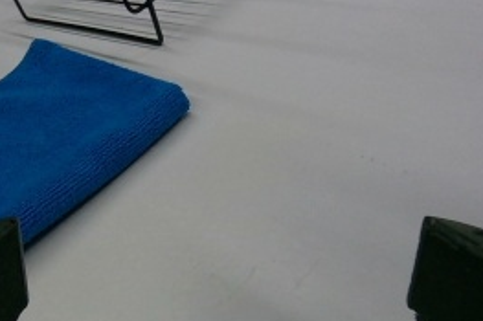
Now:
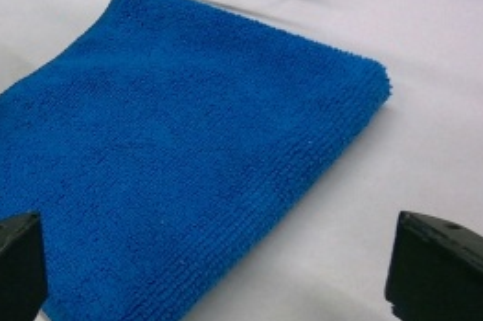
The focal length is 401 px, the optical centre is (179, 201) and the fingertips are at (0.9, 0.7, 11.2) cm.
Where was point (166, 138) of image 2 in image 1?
[41, 139]
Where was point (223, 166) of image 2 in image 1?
[69, 152]
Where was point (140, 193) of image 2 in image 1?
[16, 172]
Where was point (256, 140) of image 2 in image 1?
[93, 135]
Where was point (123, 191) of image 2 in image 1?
[6, 172]
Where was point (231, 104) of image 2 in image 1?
[86, 116]
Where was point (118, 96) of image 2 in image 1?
[17, 115]
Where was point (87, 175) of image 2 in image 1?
out of view
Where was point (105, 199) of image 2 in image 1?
out of view
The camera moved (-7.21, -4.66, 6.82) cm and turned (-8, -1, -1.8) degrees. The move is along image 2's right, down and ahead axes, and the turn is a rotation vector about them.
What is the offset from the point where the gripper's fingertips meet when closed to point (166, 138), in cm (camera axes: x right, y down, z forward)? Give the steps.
Same point in image 1: (41, 139)
Lens distortion: small
With the camera's turn undone = (41, 139) rotated by (8, 1, 1.8) degrees = (47, 76)
Parallax in x = 47 - 166 = -119 px
Pixels from centre = 47 - 179 = -132 px
Depth = (focal length * move right - pixels from centre * move ahead) / parallax = (401 * (-7.21) - (-132) * 6.82) / (-119) = (-2891.21 - (-900.24)) / (-119) = -1990.97 / (-119) = 16.7 cm
Right of the camera = (x - centre x) * depth / focal length = (166 - 179) * 16.7 / 401 = -0.5 cm
Down from the camera = (y - centre y) * depth / focal length = (138 - 201) * 16.7 / 401 = -2.6 cm
From the fingertips = (right, down, depth) - fingertips = (-0.5, -2.6, 16.7) - (0.9, 0.7, 11.2) = (-1.4, -3.3, 5.5) cm
Is that point where the fingertips would close? no
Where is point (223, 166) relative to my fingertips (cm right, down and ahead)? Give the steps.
Same point in image 1: (69, 152)
Lens distortion: small
With the camera's turn undone = (69, 152) rotated by (8, 1, 1.8) degrees = (76, 91)
Parallax in x = 76 - 223 = -147 px
Pixels from centre = 76 - 179 = -103 px
Depth = (focal length * move right - pixels from centre * move ahead) / parallax = (401 * (-7.21) - (-103) * 6.82) / (-147) = (-2891.21 - (-702.46)) / (-147) = -2188.75 / (-147) = 14.9 cm
Right of the camera = (x - centre x) * depth / focal length = (223 - 179) * 14.9 / 401 = 1.6 cm
Down from the camera = (y - centre y) * depth / focal length = (166 - 201) * 14.9 / 401 = -1.3 cm
From the fingertips = (right, down, depth) - fingertips = (1.6, -1.3, 14.9) - (0.9, 0.7, 11.2) = (0.7, -2.0, 3.7) cm
Is that point where the fingertips would close? no
